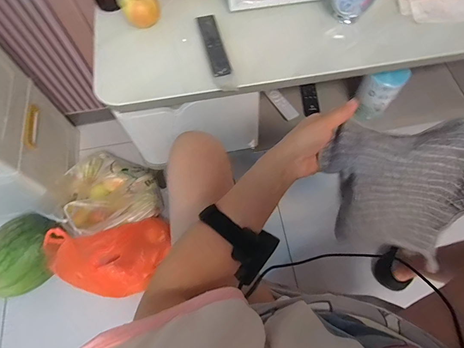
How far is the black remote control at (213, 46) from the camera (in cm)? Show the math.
Edge pixels: (203, 15), (223, 76)
Actual size across the view ≈ 12.8 cm
Apparent size = √((223 − 203)² + (76 − 15)²) = 64 px
Focal length ≈ 310 px
Depth = focal length × actual size / apparent size = 310 × 12.8 / 64 = 62.0 cm
